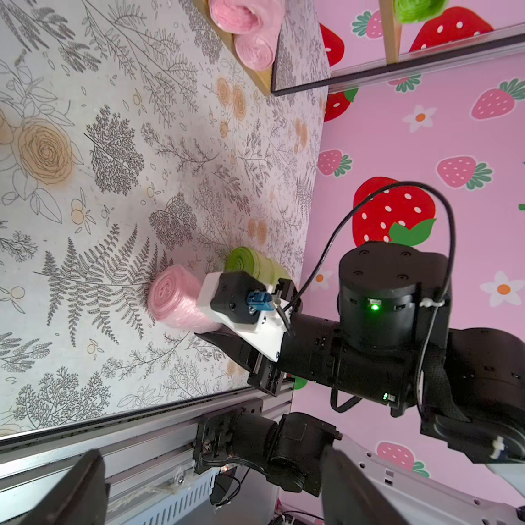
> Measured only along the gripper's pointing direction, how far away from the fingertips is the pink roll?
Depth-wise, along the approach, the pink roll lies in front of the fingers by 183 millimeters.
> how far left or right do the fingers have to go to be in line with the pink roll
The lateral offset of the pink roll from the gripper fingertips is 42 millimeters left.
